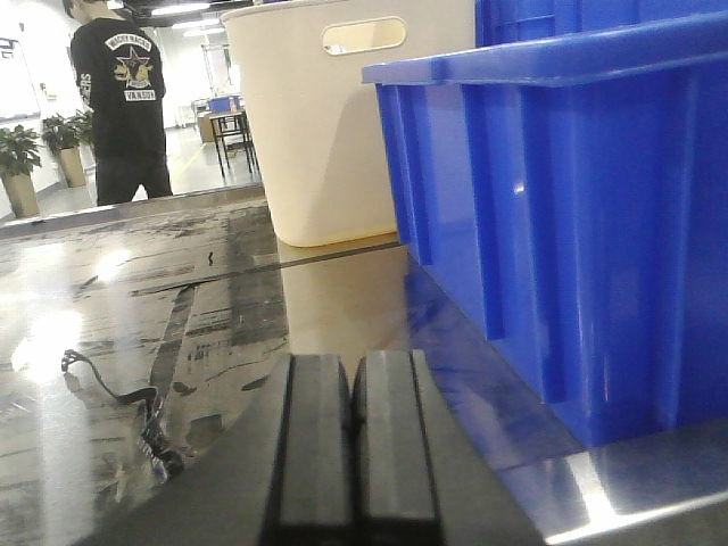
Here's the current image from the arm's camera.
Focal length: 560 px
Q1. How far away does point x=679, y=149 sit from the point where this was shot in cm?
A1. 19.2

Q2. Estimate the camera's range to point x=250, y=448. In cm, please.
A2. 8.0

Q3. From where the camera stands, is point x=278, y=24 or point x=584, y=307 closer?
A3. point x=584, y=307

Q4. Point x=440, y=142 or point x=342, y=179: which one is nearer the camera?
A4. point x=440, y=142

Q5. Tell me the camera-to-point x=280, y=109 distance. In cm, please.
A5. 52.7

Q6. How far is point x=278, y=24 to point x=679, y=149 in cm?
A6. 38.8

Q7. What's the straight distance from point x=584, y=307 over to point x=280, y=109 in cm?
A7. 37.8

